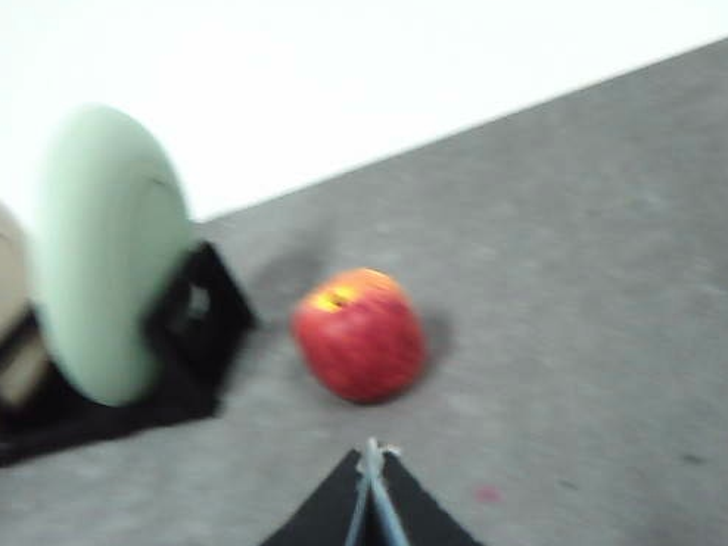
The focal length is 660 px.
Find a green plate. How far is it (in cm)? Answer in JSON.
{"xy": [111, 237], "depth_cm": 38.9}
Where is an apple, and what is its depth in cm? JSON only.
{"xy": [357, 328], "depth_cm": 36.2}
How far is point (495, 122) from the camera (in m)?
0.718
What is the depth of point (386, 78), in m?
0.706
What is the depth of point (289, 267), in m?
0.613
